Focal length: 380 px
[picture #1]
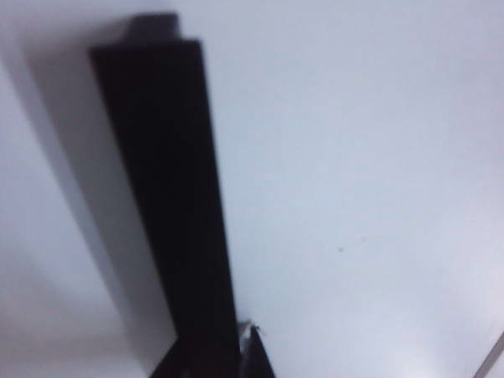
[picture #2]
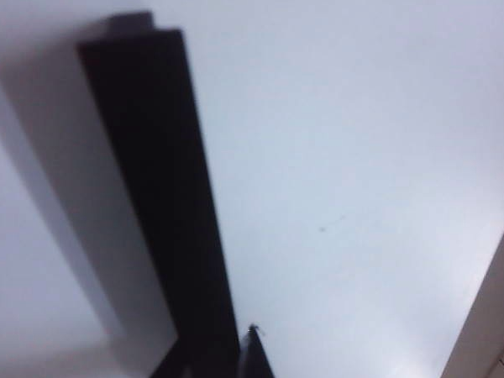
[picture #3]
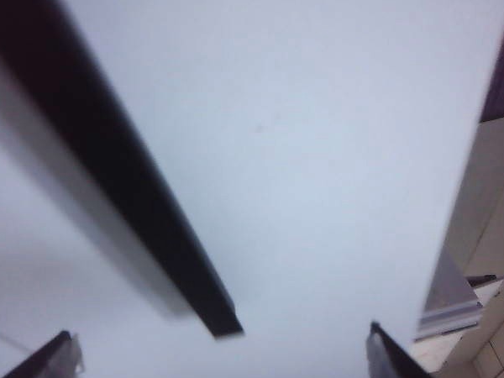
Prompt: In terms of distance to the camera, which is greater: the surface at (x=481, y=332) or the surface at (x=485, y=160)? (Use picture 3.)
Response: The surface at (x=481, y=332).

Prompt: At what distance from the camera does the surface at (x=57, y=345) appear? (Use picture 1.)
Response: 9.3 centimetres.

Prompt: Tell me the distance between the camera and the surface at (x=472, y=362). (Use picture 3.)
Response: 336.3 centimetres.

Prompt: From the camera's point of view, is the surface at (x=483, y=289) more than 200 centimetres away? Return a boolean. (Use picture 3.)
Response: False

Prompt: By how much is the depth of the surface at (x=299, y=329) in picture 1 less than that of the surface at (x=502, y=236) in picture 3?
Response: 204.4 centimetres.

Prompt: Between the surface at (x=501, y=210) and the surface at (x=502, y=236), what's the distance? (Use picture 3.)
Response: 26.7 centimetres.

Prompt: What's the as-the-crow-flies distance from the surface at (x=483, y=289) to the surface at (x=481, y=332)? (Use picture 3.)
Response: 211.6 centimetres.

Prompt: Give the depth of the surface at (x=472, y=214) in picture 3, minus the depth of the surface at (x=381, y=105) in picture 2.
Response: 188.2 centimetres.

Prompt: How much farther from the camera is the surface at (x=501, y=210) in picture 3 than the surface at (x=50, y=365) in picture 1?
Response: 186.9 centimetres.

